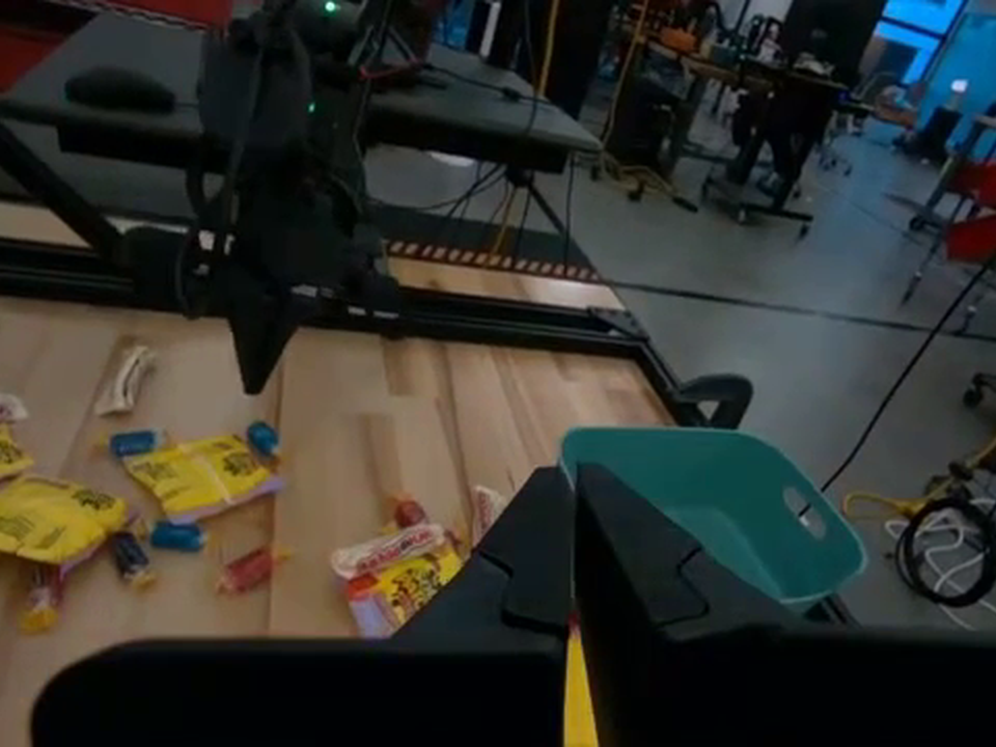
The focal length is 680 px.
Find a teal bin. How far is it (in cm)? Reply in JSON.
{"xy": [718, 478], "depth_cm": 56.1}
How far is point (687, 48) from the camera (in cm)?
454.6
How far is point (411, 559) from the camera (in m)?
0.436
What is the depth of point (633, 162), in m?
4.754
